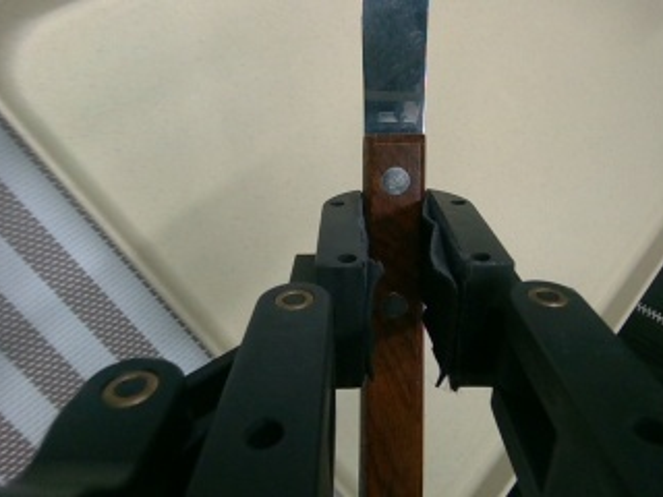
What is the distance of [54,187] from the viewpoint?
16.3 cm

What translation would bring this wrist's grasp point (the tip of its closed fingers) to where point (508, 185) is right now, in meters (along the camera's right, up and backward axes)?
(0.074, 0.035, -0.117)

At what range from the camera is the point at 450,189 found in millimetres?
215

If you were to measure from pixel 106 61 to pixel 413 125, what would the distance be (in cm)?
14.1

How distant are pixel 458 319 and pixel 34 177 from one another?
0.15 meters

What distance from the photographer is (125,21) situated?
18.0 centimetres

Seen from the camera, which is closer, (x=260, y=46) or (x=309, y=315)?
(x=309, y=315)

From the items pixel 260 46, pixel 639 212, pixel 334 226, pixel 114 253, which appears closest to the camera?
pixel 334 226

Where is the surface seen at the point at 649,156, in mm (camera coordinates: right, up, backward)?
(200, 58, -268)

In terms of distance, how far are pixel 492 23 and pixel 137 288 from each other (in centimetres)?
22.4

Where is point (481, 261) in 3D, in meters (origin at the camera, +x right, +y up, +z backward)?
(0.026, -0.002, -0.075)

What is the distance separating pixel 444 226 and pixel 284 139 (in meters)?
0.12

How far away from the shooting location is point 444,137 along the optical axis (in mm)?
219

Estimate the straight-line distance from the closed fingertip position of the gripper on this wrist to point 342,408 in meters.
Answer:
0.09

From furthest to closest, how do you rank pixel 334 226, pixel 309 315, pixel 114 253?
pixel 114 253 > pixel 334 226 > pixel 309 315

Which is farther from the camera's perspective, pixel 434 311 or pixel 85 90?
pixel 85 90

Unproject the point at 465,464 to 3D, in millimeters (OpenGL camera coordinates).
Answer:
(58, -94, -191)

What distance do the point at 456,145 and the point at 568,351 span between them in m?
0.18

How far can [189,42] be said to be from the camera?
0.19m

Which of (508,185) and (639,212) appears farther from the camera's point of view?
(639,212)

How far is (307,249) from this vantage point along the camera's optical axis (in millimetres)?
187

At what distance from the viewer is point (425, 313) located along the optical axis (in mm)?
92

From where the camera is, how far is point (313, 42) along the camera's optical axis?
0.673ft

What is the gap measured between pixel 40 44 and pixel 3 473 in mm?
145

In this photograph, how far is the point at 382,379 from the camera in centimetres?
9.8

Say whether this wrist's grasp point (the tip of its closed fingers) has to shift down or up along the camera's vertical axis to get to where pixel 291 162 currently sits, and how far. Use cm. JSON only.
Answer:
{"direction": "up", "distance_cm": 3.8}

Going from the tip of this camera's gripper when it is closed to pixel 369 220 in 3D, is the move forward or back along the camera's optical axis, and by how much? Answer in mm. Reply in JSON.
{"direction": "back", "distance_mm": 18}
